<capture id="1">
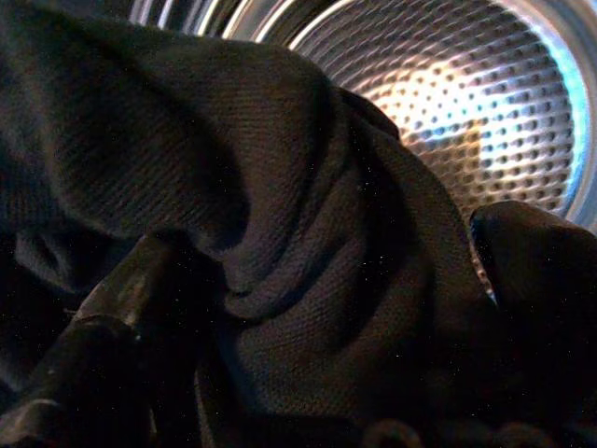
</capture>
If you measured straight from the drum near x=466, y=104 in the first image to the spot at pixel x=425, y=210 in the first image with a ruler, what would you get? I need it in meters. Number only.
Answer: 0.32
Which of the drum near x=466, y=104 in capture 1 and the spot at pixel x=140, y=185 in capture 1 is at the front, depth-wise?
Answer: spot at pixel x=140, y=185 in capture 1
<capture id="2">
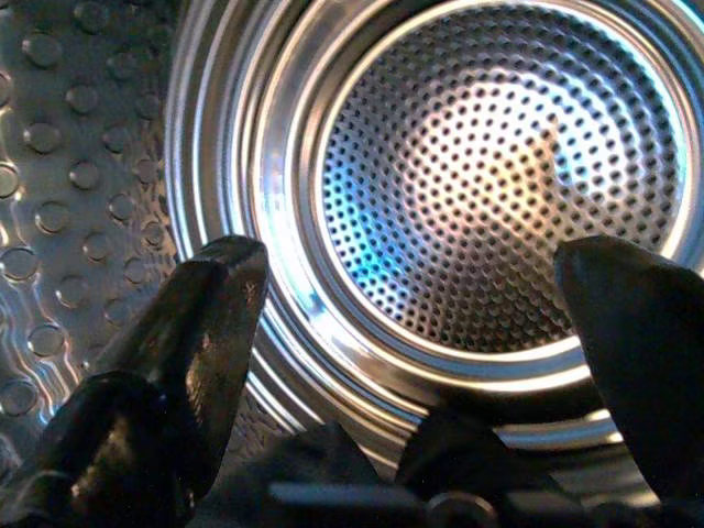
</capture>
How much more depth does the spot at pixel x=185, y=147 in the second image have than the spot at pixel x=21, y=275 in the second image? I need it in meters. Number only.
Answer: 0.11
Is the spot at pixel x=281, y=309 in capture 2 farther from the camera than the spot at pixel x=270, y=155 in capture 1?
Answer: yes
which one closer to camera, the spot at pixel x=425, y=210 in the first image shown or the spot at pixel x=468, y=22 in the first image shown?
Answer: spot at pixel x=425, y=210 in the first image shown
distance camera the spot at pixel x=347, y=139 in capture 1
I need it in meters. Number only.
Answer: 0.06
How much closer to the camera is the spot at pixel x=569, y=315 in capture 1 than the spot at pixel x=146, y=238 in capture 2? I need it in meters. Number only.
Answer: 0.35
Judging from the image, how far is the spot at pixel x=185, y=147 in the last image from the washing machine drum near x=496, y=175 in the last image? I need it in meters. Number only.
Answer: 0.29
